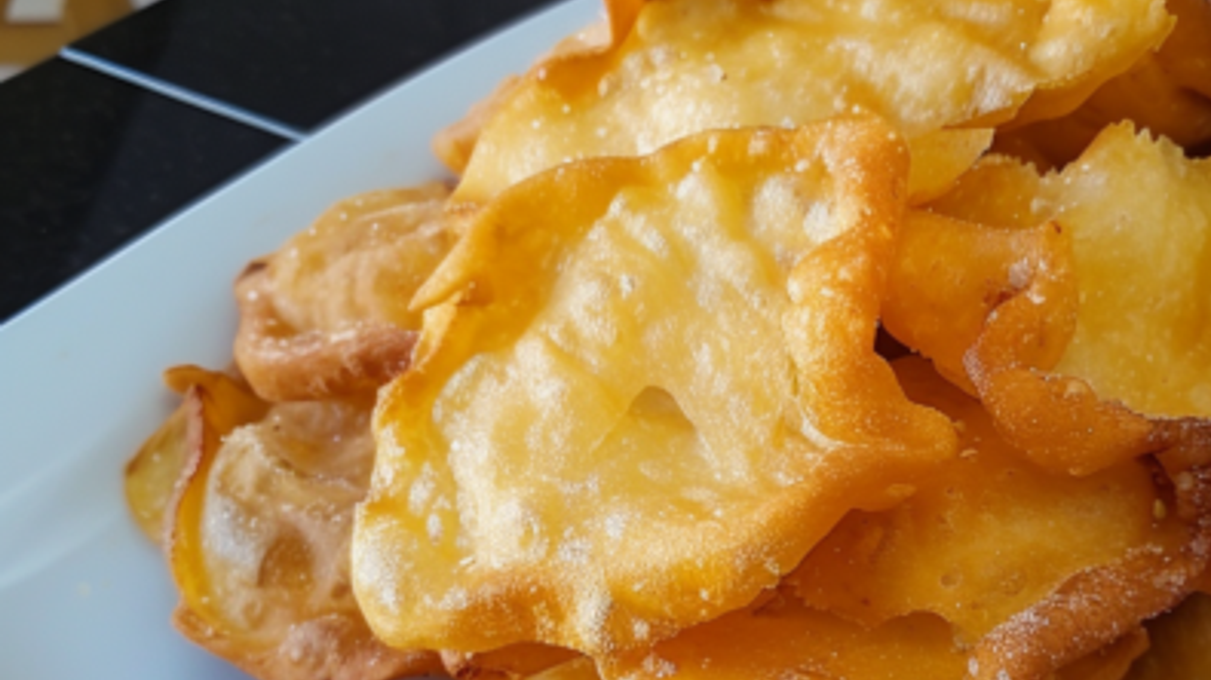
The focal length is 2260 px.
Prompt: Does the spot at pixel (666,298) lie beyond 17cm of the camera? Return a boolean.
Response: True

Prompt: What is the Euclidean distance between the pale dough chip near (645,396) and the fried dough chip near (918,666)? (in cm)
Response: 5cm.

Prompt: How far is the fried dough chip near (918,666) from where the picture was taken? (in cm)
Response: 29cm.

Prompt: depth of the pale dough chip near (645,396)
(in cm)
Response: 30cm.

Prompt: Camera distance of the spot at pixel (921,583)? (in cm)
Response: 29cm.

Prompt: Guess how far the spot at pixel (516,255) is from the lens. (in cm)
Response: 31cm.

